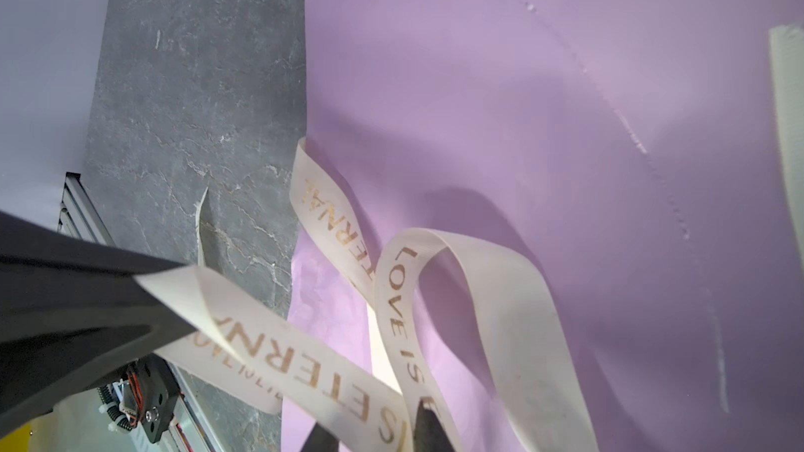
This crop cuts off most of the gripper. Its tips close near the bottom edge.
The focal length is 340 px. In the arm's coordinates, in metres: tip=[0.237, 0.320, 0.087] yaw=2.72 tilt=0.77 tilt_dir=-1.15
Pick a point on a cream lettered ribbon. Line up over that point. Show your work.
Cream lettered ribbon: at (362, 405)
Spot straight below the gripper: (371, 429)
Gap right in the image ≈ -0.002 m
Gap up in the image ≈ 0.006 m
Image right, in the arm's axes = (cos(yaw), sin(yaw)) = (cos(2.72), sin(2.72)) = (-0.912, 0.409)
Image up, in the arm's axes = (-sin(yaw), cos(yaw)) = (-0.409, -0.912)
Move = gap right * image right + gap up * image up = -0.002 * (-0.912, 0.409) + 0.006 * (-0.409, -0.912) = (-0.001, -0.006) m
Target = tip + move = (0.237, 0.320) + (-0.001, -0.006) = (0.236, 0.314) m
Distance to move = sqrt((-0.001)^2 + (-0.006)^2) = 0.006 m
Lined up to begin with (within 0.02 m)? 0.006 < 0.02, so yes
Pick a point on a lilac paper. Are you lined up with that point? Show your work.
Lilac paper: at (542, 107)
Spot straight below the gripper: (371, 429)
Gap right in the image ≈ 0.037 m
Gap up in the image ≈ 0.089 m
Image right, in the arm's axes = (cos(yaw), sin(yaw)) = (cos(2.72), sin(2.72)) = (-0.912, 0.409)
Image up, in the arm's axes = (-sin(yaw), cos(yaw)) = (-0.409, -0.912)
Move = gap right * image right + gap up * image up = 0.037 * (-0.912, 0.409) + 0.089 * (-0.409, -0.912) = (-0.070, -0.066) m
Target = tip + move = (0.237, 0.320) + (-0.070, -0.066) = (0.167, 0.254) m
Distance to move = sqrt((-0.070)^2 + (-0.066)^2) = 0.096 m
Lined up (within 0.02 m)? 0.096 >= 0.02, so no
